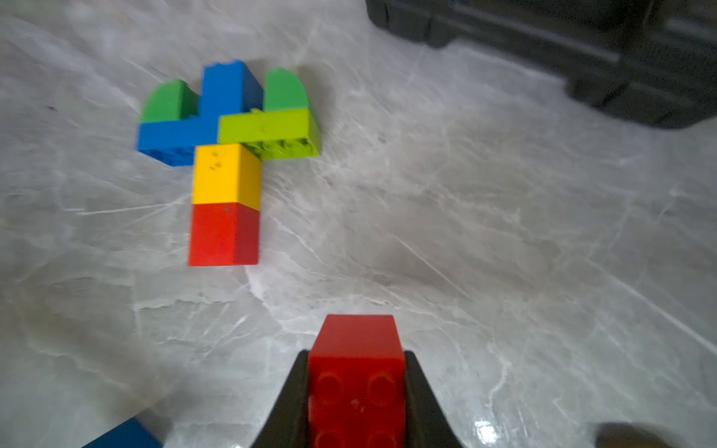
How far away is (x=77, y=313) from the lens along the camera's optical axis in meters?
0.201

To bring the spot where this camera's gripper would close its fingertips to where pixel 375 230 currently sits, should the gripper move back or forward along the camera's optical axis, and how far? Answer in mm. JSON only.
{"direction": "forward", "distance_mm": 88}

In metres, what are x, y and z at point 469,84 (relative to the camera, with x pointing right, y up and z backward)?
(0.086, 0.098, -0.192)

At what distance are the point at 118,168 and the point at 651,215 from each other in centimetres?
40.4

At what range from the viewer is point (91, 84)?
0.767 ft

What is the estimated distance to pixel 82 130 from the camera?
227mm

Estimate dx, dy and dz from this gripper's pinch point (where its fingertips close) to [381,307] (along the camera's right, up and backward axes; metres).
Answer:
(0.016, -0.004, -0.080)

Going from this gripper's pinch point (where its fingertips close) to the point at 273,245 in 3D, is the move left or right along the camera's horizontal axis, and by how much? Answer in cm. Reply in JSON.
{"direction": "left", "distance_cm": 6.4}

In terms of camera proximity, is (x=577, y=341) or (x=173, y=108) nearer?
(x=577, y=341)

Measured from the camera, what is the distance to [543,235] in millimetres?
170

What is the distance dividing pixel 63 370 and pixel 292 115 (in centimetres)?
25.6

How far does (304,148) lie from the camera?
0.193 m

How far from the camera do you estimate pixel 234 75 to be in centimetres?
17.9

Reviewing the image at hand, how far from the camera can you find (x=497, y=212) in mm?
176

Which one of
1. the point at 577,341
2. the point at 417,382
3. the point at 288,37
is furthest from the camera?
the point at 288,37

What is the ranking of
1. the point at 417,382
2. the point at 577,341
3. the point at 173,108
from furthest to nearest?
1. the point at 173,108
2. the point at 577,341
3. the point at 417,382

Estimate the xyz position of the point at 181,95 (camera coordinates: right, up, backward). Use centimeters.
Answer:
(-12.8, 8.7, -18.3)

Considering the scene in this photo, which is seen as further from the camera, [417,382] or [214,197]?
[214,197]

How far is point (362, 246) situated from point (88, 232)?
0.232 m

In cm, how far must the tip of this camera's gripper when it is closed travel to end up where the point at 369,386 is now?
1.6

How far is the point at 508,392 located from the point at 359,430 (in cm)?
13.0

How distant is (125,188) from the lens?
213 millimetres

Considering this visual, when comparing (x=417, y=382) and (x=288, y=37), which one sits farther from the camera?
(x=288, y=37)

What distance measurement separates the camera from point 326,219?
18.9cm

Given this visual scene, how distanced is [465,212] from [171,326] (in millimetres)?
232

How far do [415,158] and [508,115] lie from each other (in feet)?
0.240

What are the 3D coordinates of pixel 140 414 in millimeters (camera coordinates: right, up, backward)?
(-159, -130, -184)
